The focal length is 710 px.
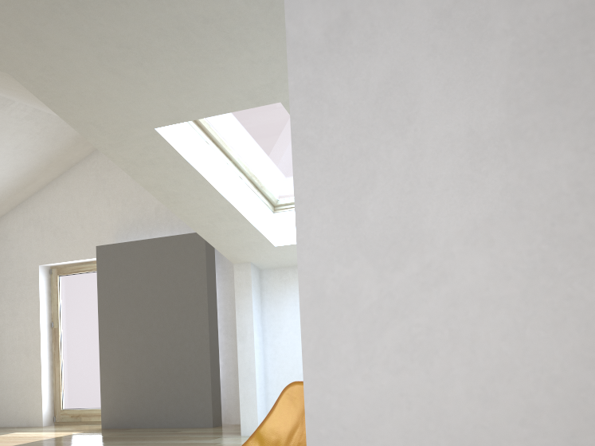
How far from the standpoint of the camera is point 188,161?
570 cm

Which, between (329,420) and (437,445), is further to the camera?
(329,420)

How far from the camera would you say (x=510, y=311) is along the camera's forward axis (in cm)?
64

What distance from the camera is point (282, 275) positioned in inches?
281

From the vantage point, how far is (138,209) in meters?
9.18

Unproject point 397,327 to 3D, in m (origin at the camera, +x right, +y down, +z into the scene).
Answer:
(0.10, 0.10, 0.69)

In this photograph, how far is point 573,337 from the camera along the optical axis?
61 cm

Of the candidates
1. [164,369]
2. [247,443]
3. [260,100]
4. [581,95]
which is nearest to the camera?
[581,95]

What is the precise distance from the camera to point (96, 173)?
9573 millimetres

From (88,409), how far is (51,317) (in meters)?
1.40

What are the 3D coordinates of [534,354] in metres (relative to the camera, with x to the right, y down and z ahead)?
(0.22, 0.12, 0.63)

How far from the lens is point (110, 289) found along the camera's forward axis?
8815 mm

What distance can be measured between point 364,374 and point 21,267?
10.0m

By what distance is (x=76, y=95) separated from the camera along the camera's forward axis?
5169mm

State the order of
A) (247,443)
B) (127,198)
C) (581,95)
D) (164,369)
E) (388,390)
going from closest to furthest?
(581,95) → (388,390) → (247,443) → (164,369) → (127,198)

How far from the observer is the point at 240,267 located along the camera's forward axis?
717 cm

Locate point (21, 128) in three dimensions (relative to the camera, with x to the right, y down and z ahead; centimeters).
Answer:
(-317, -107, 864)

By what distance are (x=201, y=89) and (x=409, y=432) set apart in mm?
4436

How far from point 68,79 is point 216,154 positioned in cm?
141

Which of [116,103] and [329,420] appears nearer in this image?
[329,420]

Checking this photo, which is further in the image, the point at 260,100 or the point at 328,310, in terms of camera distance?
the point at 260,100

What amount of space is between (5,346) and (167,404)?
305 centimetres

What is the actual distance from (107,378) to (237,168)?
3.78 metres
